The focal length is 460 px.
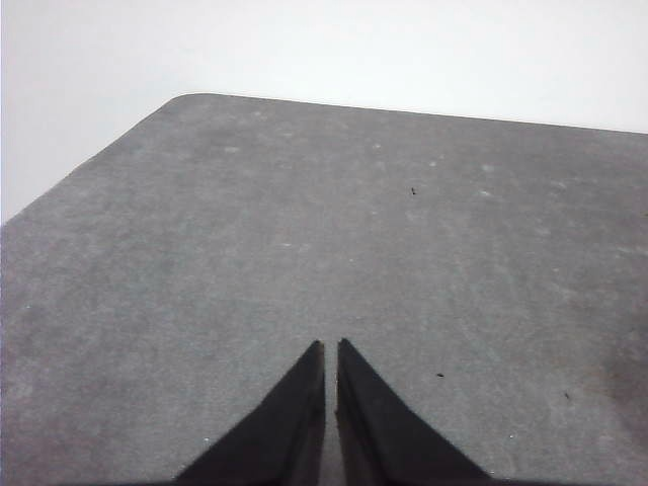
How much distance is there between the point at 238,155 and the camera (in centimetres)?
53.2

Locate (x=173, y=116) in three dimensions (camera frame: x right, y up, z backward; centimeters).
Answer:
(-21.7, 17.4, -63.3)

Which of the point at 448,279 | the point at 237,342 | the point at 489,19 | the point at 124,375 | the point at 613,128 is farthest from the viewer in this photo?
the point at 613,128

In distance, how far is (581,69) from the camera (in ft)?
2.194

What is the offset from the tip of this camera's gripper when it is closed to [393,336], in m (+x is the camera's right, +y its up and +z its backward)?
(0.039, -0.031, -0.175)

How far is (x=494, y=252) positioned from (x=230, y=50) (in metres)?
0.509

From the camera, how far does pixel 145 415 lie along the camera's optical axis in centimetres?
23.9

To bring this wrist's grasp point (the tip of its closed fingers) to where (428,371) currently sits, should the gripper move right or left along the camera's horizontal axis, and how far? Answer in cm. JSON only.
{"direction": "right", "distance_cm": 5.7}

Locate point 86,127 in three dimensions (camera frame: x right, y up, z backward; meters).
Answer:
(-0.396, 0.188, -0.746)

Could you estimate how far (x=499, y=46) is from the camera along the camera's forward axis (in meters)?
0.661

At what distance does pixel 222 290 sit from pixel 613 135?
63.7 cm

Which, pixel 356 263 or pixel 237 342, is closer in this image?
pixel 237 342

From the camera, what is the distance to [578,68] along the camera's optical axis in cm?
66.8

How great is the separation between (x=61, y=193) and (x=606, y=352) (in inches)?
18.29

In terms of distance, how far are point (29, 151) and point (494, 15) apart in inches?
29.72

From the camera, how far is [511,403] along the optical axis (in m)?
0.260

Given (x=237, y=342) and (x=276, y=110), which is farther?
(x=276, y=110)

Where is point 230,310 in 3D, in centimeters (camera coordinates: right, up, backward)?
(-6.9, -4.5, -31.1)

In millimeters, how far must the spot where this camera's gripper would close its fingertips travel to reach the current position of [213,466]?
56

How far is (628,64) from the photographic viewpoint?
0.659 m

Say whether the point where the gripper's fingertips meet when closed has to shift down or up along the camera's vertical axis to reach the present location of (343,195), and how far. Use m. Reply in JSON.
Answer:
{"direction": "up", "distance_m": 0.078}

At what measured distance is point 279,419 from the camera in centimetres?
8.3

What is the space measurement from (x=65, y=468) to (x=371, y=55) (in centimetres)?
63.1

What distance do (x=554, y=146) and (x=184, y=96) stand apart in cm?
54.2

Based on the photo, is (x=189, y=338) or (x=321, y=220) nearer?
(x=189, y=338)

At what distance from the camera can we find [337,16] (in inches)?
25.82

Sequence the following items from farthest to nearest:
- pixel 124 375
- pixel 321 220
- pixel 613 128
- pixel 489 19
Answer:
pixel 613 128
pixel 489 19
pixel 321 220
pixel 124 375
